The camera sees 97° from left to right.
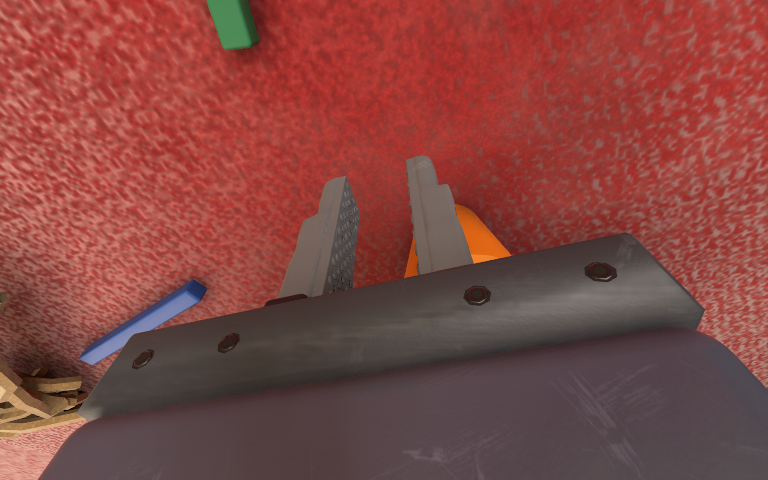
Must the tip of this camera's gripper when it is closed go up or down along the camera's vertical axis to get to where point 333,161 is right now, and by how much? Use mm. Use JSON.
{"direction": "up", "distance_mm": 22}

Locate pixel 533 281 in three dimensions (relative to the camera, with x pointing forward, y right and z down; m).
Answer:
(0.060, 0.026, 0.007)

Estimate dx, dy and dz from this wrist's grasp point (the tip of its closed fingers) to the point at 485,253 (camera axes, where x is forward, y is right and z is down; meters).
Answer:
(0.007, 0.049, 0.030)

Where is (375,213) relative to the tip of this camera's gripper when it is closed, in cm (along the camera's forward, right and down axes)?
(6.9, -0.5, 0.7)

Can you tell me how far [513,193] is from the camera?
21.4cm

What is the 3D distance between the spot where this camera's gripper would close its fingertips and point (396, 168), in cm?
5.4

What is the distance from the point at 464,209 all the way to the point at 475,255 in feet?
0.196

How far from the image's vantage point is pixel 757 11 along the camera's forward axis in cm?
15.7

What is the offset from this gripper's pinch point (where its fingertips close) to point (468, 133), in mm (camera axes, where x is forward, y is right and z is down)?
(37, 48, -36)

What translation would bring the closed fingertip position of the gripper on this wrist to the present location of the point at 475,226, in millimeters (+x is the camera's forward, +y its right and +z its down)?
(36, 52, 17)

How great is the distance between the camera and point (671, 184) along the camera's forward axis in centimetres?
21.1

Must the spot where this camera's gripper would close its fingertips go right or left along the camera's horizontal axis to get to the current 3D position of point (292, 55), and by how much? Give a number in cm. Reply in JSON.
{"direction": "left", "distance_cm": 4.4}

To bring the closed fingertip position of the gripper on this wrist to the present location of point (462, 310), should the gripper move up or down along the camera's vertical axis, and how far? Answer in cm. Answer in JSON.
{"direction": "down", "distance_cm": 3.6}

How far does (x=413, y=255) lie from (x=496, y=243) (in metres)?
0.044

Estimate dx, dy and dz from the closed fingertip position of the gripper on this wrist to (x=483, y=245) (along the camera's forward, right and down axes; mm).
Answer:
(13, 50, 27)

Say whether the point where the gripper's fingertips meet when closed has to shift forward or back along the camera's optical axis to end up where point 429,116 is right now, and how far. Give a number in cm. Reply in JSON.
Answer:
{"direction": "forward", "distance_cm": 3.1}

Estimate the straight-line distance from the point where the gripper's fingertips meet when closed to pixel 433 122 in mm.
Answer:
59

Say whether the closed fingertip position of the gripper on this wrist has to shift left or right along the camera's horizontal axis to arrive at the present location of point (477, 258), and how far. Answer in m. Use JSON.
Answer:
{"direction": "right", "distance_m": 0.045}

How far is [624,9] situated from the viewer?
156 mm
